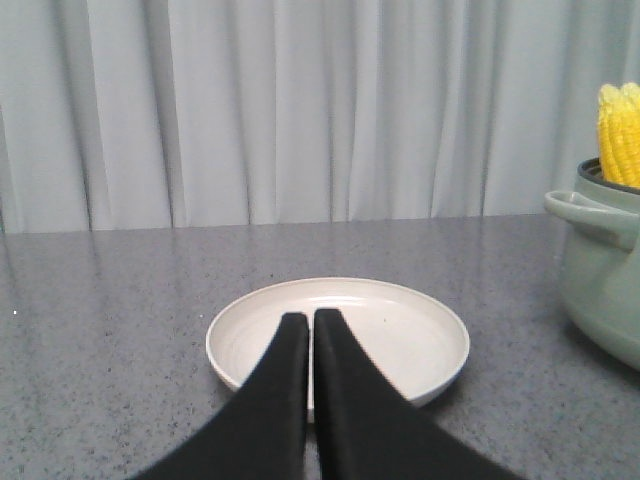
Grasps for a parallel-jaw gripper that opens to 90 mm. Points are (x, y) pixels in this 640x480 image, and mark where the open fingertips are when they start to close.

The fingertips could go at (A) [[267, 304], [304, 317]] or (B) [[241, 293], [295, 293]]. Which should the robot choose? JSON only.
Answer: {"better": "A", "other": "misses"}

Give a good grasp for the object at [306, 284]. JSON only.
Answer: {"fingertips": [[207, 414], [261, 372]]}

